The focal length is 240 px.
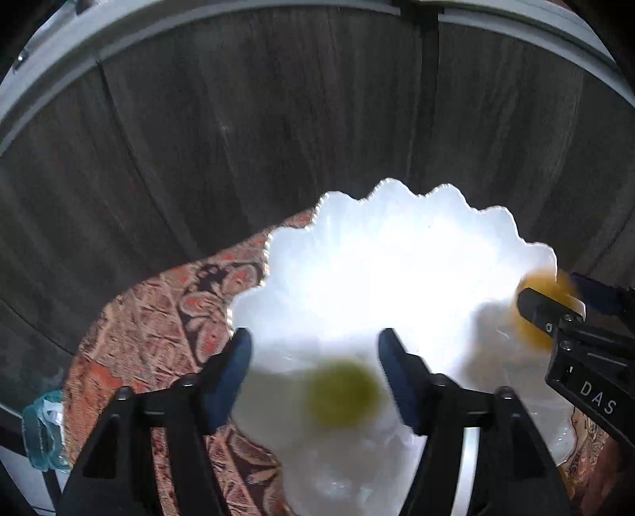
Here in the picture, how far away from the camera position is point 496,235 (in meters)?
0.188

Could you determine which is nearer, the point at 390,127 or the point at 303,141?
the point at 303,141

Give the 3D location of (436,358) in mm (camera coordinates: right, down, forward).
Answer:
(98, 72, 170)

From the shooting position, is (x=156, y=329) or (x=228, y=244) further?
(x=228, y=244)

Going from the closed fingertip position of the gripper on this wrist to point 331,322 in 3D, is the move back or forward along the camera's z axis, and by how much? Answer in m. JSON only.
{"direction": "forward", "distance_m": 0.058}

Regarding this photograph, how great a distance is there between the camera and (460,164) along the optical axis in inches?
12.56

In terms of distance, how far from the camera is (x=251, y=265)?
0.815 ft

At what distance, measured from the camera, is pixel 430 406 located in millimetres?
68

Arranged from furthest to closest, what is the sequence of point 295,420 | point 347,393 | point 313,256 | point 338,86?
1. point 338,86
2. point 313,256
3. point 347,393
4. point 295,420

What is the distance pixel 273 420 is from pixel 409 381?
8.3 cm

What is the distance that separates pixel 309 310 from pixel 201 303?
0.379ft

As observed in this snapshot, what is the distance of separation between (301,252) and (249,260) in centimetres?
8.7

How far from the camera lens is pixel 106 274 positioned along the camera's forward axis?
0.274 m

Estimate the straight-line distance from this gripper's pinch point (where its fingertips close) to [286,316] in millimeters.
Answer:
44

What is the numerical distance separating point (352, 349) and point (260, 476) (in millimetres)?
125

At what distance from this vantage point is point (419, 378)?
0.079 m

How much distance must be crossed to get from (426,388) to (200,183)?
315 mm

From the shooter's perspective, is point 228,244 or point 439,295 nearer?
point 439,295

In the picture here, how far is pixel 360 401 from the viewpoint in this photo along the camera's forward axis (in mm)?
155

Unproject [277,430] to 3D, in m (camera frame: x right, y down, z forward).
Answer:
(-0.021, 0.090, 0.115)

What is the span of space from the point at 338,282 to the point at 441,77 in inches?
14.07

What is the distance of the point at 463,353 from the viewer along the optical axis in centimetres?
16.8

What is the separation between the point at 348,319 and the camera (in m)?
0.194

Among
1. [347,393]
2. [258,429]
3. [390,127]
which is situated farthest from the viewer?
[390,127]

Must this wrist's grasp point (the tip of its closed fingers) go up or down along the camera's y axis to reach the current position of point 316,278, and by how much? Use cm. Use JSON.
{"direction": "up", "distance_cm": 2.8}

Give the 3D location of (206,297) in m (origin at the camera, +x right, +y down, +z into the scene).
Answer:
(-0.109, 0.028, 0.228)

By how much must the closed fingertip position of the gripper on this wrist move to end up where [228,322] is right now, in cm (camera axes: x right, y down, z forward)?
(-5.1, -0.3, 0.5)
